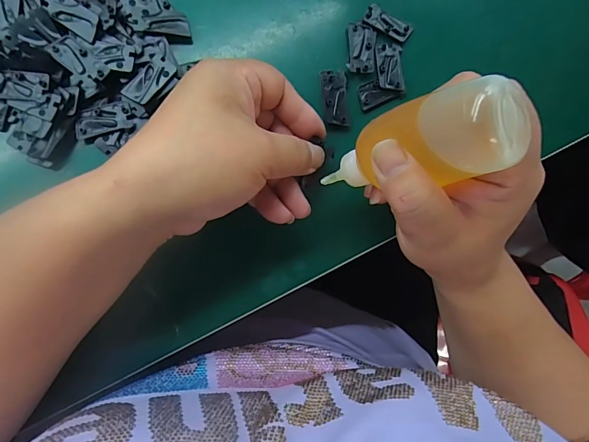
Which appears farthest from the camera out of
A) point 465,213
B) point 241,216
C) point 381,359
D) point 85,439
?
point 381,359

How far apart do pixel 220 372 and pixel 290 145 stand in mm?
141

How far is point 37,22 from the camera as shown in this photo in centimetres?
23.4

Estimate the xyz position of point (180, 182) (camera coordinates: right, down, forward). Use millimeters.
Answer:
(-52, -17, 180)

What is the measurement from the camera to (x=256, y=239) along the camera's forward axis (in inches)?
10.25

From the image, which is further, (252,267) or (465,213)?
(252,267)

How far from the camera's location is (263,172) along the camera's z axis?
0.20 m

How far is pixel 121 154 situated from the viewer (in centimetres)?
18.4

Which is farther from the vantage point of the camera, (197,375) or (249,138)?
(197,375)

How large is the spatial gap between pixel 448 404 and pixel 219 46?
715mm

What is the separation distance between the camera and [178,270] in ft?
0.84

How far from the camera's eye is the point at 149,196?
17.8 cm

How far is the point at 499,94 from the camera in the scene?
0.15 m

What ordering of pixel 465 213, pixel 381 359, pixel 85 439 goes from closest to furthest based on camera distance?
1. pixel 85 439
2. pixel 465 213
3. pixel 381 359

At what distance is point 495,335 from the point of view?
251 mm

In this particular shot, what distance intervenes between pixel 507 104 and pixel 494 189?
47 millimetres

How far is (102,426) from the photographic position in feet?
0.58

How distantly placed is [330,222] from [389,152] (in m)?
0.09

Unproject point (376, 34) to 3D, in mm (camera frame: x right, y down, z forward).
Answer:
(56, -127, 272)

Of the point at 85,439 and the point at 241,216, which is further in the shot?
the point at 241,216

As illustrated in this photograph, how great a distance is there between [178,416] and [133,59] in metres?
0.20

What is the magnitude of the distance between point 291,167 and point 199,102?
5.6 centimetres

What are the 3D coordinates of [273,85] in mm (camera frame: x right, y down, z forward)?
(-12, -76, 221)
